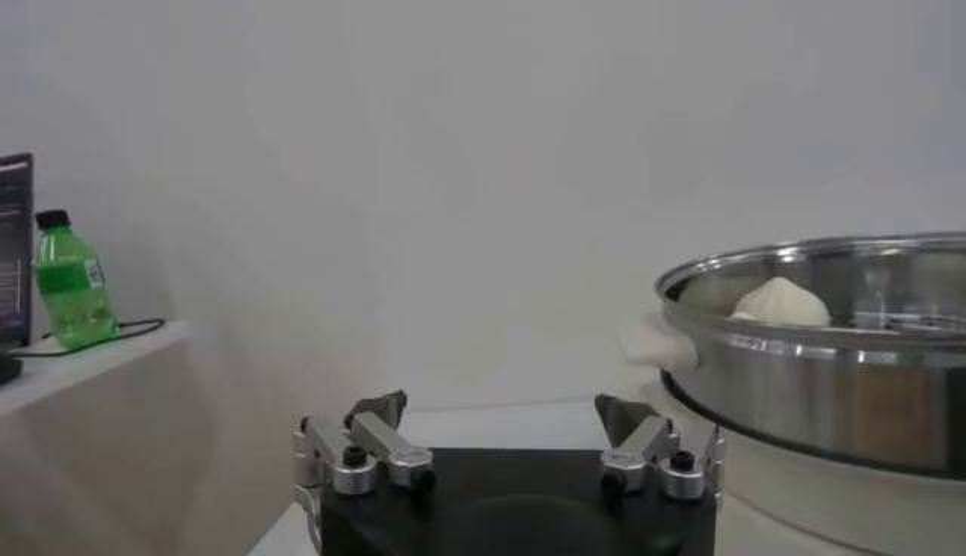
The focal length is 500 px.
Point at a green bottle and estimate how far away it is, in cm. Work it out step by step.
Location: (70, 281)
Edges: (48, 210), (90, 343)
Size in the image = sqrt((90 - 48)^2 + (343 - 210)^2) = 139 px
True size ≈ 16.6 cm
Distance from the camera = focal length * true size / size in the image = 500 * 16.6 / 139 = 59.7 cm
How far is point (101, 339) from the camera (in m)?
0.613
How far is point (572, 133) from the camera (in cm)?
64.0
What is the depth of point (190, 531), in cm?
90.9
